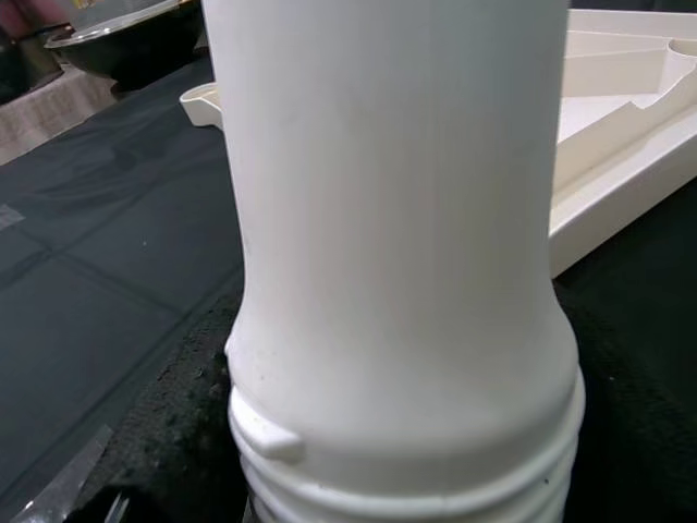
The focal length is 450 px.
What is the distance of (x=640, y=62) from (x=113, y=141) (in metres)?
0.552

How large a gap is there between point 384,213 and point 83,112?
0.951 metres

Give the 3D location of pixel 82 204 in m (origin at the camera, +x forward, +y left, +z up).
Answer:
(0.429, 0.265, 0.056)

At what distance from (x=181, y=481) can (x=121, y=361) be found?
0.230 meters

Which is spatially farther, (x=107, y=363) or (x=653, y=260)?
(x=107, y=363)

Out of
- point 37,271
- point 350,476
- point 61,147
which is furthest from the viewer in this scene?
point 61,147

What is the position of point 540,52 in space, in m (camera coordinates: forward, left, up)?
(0.055, -0.023, 0.026)

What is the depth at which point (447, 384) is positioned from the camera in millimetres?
56

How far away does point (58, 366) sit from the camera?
264 millimetres

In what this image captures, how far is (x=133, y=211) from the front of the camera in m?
0.388

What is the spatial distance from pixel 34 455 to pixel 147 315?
0.091 meters

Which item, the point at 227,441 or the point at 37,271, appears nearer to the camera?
the point at 227,441

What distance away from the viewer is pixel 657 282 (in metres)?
0.204

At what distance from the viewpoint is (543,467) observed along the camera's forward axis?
0.057 metres

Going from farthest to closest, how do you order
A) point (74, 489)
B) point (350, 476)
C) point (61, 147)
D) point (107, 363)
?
1. point (61, 147)
2. point (107, 363)
3. point (74, 489)
4. point (350, 476)

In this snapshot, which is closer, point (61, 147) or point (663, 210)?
point (663, 210)

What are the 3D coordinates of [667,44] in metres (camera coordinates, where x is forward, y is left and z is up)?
(0.293, -0.206, 0.144)

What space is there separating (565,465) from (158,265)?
30.9 centimetres

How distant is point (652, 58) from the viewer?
0.292m

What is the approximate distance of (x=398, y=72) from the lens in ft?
0.163

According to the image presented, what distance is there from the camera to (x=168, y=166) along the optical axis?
0.441 meters

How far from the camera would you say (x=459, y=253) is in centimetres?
5.7

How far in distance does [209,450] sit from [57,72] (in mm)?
1008
